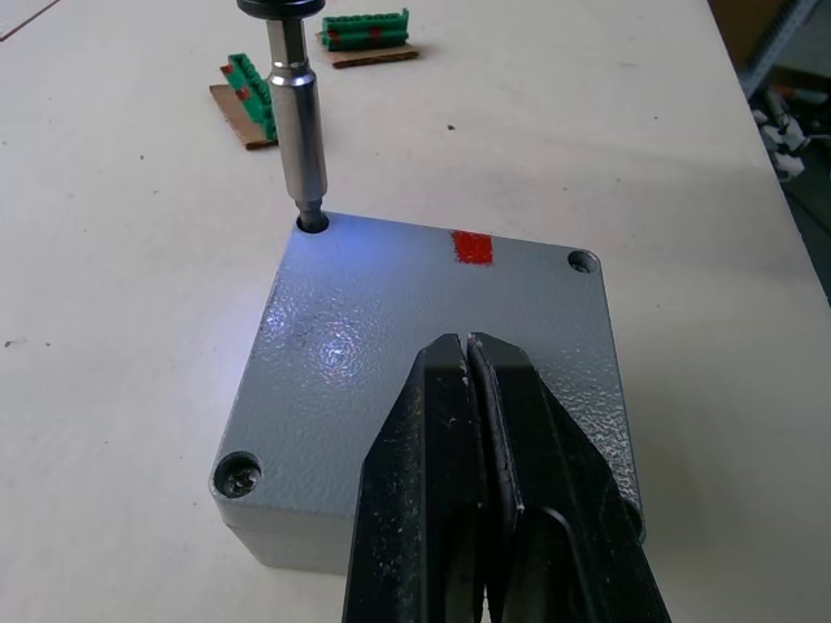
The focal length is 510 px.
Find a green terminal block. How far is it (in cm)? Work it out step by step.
Position in the image: (384, 29)
Edge pixels: (323, 36), (407, 26)
Apparent span = √((407 − 323)² + (36 − 26)²) = 85 px
Physical span ≈ 4.6 cm
Distance = focal length × physical span / apparent span = 510 × 4.6 / 85 = 27.6 cm
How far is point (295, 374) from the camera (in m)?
0.102
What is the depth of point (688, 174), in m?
0.249
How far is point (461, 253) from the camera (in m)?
0.125
